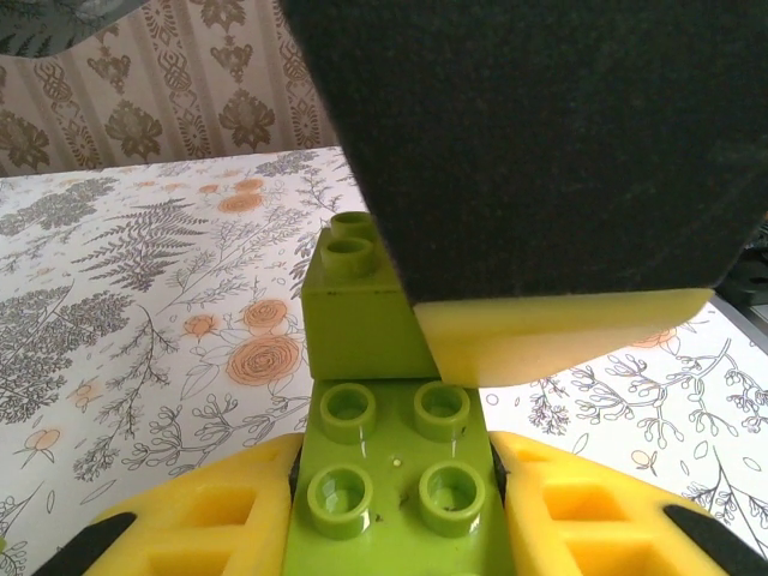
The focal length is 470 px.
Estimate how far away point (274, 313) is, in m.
0.285
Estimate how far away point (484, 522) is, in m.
0.065
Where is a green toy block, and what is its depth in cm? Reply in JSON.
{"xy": [399, 497], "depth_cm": 6.9}
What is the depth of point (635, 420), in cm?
20.4
